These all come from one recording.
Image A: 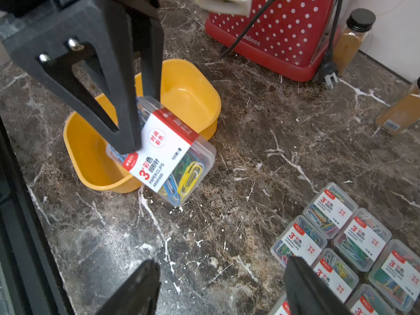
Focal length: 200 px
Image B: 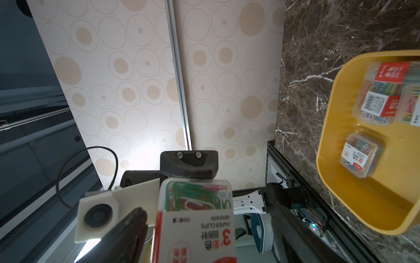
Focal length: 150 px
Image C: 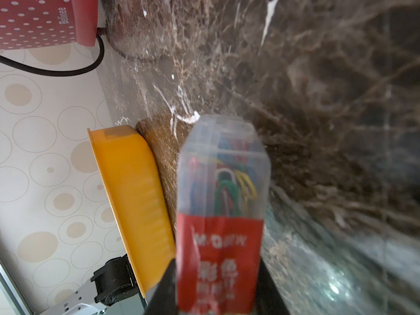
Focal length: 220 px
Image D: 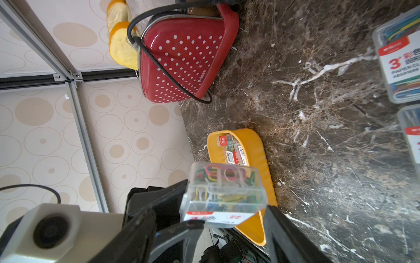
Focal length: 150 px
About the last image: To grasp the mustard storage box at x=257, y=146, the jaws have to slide right.
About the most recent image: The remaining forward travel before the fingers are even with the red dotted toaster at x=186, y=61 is 27.5 cm.
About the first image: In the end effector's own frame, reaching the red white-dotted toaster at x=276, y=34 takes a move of 9.7 cm right, 11.5 cm up and 35.8 cm forward.
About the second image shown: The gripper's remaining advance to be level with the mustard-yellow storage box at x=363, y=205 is 12.0 cm.
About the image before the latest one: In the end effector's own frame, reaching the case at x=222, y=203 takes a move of 0.2 cm right, 4.8 cm up and 1.7 cm back.
